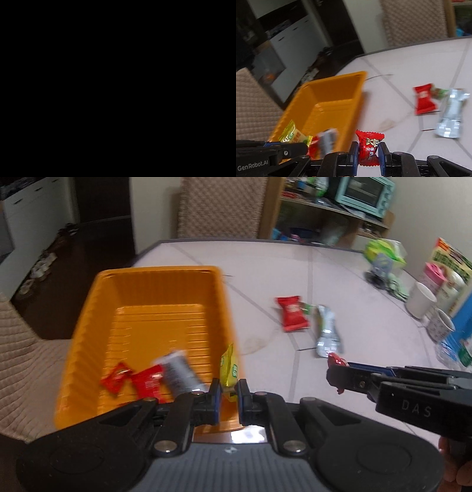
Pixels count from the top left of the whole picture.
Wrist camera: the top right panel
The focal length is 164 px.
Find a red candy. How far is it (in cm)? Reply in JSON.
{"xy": [370, 148], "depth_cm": 13.8}
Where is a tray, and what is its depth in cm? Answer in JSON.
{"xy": [331, 112], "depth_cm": 44.2}
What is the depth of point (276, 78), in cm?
195.3
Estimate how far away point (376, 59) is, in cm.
58.0
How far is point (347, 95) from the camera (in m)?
0.45
